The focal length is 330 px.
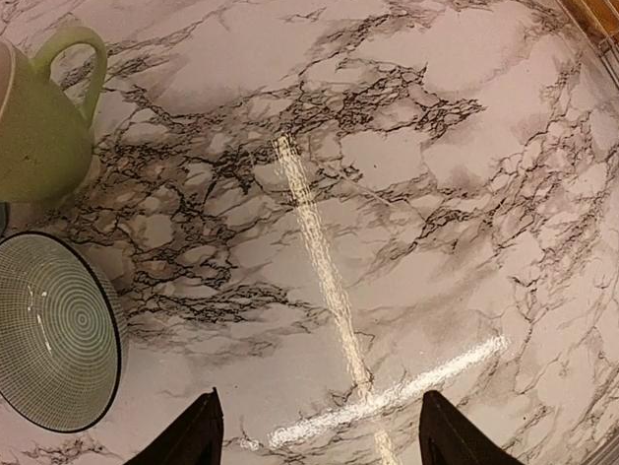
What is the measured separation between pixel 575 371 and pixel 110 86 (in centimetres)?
45.4

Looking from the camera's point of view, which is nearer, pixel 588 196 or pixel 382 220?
pixel 382 220

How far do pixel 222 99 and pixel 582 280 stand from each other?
0.326 metres

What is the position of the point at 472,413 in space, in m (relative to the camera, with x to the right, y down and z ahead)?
(0.123, 0.137, 0.205)

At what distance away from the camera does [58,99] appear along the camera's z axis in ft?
0.453

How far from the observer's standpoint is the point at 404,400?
20.2cm

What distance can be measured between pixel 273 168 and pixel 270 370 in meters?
0.127

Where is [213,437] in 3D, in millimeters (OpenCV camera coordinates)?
(-29, 60, 83)

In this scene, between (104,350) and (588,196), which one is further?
(588,196)

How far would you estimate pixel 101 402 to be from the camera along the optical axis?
137 millimetres

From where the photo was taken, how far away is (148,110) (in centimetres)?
20.2

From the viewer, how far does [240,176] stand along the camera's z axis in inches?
8.03

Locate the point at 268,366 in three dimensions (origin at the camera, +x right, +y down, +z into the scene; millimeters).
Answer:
(-26, 84, 197)

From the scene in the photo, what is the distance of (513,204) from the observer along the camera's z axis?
220 mm

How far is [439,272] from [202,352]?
0.163 m

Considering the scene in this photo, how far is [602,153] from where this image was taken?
0.237 metres

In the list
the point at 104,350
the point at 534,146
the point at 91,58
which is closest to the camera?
the point at 104,350

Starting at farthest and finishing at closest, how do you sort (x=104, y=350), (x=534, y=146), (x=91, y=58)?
1. (x=534, y=146)
2. (x=91, y=58)
3. (x=104, y=350)

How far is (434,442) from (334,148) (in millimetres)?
177

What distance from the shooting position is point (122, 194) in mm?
196

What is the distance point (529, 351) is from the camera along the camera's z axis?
0.699 ft

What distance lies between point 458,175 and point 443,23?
138mm
